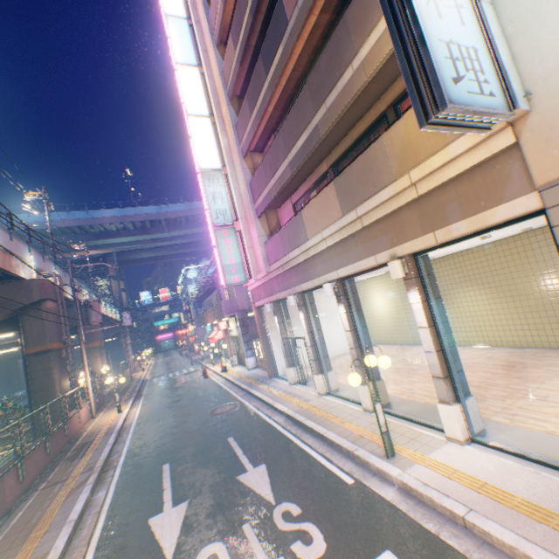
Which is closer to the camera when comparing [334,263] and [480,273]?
[334,263]

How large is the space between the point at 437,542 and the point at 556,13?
7581mm

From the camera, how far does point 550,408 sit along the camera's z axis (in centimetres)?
652

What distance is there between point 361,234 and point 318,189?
471 centimetres

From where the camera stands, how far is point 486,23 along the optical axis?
404 centimetres

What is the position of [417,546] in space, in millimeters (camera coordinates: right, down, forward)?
(2059, 3994, 4184)

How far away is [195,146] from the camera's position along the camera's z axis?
53.5 ft

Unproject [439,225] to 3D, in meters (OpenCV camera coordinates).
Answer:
(3.19, -1.07, 5.57)

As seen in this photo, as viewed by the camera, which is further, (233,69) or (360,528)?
(233,69)

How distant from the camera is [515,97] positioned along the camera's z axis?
3.91 meters

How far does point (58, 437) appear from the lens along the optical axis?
11.9 m

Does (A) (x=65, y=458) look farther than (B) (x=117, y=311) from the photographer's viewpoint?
No

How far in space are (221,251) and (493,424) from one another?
1329cm

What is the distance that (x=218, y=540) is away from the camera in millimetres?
5246

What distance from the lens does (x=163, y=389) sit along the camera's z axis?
2212cm

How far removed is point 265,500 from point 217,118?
57.4ft

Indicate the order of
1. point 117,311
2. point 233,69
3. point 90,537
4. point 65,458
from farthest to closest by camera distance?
1. point 117,311
2. point 233,69
3. point 65,458
4. point 90,537

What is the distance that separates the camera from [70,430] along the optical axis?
526 inches

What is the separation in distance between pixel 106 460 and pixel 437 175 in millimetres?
13475

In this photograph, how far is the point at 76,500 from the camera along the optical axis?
763 centimetres

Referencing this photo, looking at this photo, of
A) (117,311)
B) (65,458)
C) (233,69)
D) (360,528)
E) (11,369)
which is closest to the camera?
(360,528)

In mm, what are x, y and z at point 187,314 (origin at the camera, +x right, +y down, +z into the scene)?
(-14197, 5450, 43062)

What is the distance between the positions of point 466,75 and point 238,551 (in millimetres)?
7995
